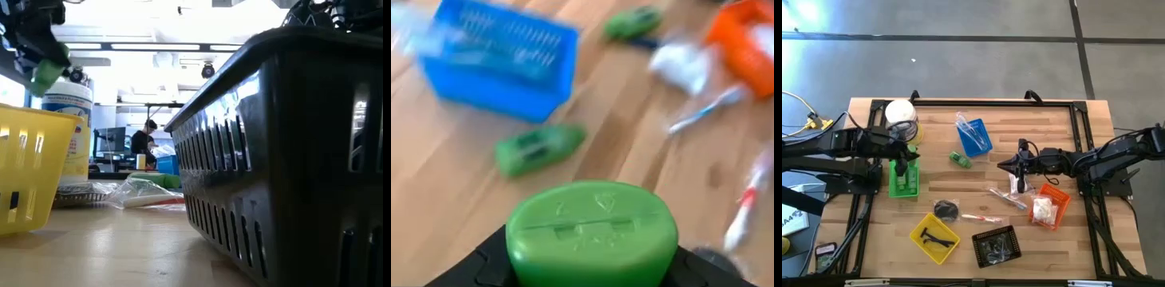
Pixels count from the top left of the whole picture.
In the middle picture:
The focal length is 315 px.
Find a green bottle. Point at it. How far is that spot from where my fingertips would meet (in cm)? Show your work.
Where the fingertips would meet: at (572, 231), depth ≈ 11.0 cm
Green bottle: at (591, 253), depth ≈ 6.4 cm
Ahead = object depth - fingertip depth = 6.4 - 11.0 = -4.6 cm
Right of the fingertips ≈ 0.0 cm
Down from the fingertips ≈ -0.3 cm
Distance = √(ahead² + right² + down²) = √((-4.6)² + 0.0² + (-0.3)²) = 4.6 cm
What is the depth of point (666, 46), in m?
0.45
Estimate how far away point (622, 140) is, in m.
0.38
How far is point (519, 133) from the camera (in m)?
0.35
